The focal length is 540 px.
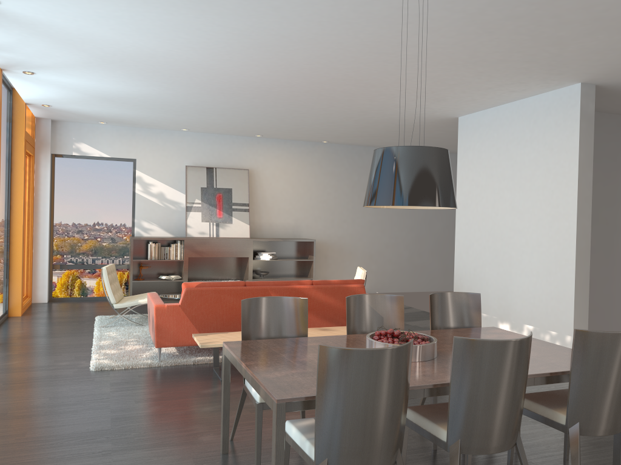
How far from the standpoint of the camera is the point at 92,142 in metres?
9.56

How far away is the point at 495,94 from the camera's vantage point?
21.9ft

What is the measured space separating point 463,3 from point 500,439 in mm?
3025

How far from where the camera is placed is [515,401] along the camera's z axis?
263 centimetres

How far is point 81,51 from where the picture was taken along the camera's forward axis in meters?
5.36

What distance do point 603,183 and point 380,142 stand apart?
4.40 metres

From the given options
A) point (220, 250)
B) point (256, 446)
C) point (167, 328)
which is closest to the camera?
point (256, 446)

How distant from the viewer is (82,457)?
334 cm

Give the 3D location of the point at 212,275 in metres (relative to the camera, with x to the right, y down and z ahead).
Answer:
(-1.77, 0.87, 9.69)

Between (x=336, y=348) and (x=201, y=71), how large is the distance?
4.54 meters

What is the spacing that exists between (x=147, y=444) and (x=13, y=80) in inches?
203

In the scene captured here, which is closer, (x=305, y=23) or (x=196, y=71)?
(x=305, y=23)

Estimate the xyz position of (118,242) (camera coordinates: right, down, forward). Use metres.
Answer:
(-3.50, 0.27, 9.81)

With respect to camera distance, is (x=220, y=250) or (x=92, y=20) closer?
(x=92, y=20)

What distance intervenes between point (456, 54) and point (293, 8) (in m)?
1.83

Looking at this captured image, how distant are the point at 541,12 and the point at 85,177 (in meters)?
8.01

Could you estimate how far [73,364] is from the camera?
543 centimetres

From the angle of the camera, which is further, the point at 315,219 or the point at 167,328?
the point at 315,219

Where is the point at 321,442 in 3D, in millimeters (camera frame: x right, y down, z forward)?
(47, 945, 2365)

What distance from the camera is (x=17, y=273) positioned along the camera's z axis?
7897mm

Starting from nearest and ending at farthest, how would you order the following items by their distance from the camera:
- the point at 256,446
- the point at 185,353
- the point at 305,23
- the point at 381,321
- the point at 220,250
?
the point at 256,446 → the point at 381,321 → the point at 305,23 → the point at 185,353 → the point at 220,250

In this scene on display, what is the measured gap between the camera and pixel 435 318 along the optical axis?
13.7 ft

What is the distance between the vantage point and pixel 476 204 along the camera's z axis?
7702mm
